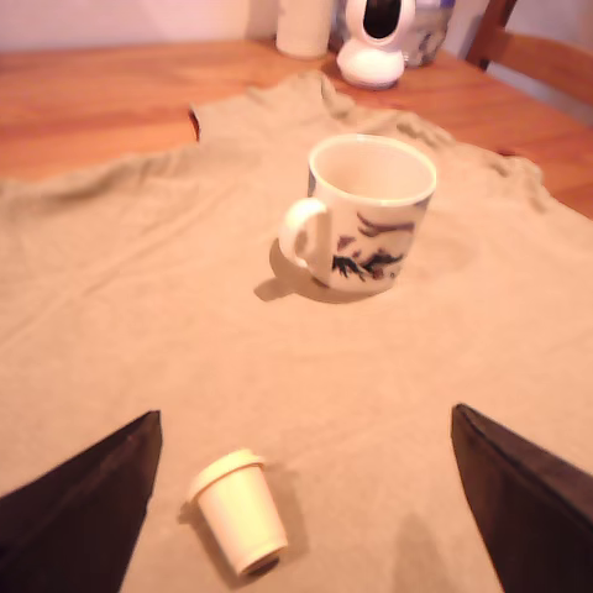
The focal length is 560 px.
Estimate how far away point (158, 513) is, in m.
0.250
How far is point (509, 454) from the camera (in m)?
0.100
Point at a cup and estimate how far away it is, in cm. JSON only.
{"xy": [350, 234], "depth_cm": 34.4}
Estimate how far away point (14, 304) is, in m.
0.340
